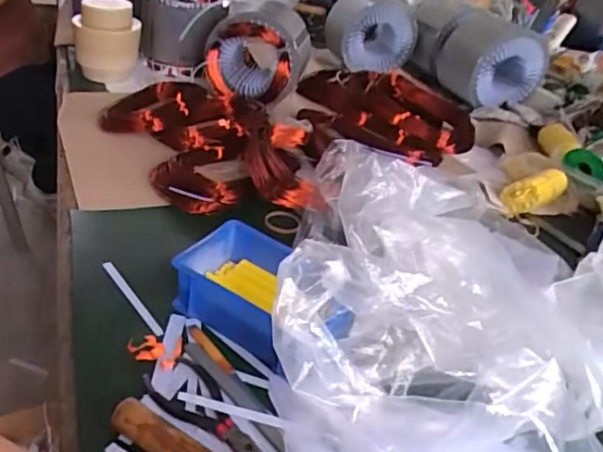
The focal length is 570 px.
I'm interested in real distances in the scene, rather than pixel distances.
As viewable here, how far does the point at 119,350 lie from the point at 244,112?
1.760ft

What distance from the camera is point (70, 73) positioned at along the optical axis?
39.57 inches

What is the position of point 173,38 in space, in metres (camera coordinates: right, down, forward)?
(-0.244, -0.360, 1.050)

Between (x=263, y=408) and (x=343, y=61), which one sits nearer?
(x=263, y=408)

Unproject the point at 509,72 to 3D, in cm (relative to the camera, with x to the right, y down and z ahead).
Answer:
(39.0, -29.2, 113.0)

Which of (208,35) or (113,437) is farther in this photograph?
(208,35)

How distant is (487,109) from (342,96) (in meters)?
0.279

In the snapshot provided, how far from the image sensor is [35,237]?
1.924 metres

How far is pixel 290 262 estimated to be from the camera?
427 mm

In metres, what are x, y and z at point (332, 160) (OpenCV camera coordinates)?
(0.030, -0.068, 0.592)

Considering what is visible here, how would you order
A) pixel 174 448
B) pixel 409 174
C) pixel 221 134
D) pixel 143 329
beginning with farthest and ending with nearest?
pixel 221 134 > pixel 409 174 > pixel 143 329 > pixel 174 448

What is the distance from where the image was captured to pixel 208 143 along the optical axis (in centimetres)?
78.7

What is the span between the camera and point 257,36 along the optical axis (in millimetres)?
908

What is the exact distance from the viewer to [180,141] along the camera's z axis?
79.8 cm

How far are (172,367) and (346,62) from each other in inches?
36.46

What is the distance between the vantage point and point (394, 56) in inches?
51.44

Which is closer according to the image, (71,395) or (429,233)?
(71,395)

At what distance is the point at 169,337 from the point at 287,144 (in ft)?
1.332

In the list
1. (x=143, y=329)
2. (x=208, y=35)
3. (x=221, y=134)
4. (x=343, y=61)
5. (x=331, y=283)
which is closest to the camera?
(x=331, y=283)

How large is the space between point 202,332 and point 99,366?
0.095m

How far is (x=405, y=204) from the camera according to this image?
55.0 cm

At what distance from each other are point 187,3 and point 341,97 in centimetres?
32.7

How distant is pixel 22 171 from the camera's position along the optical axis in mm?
1938
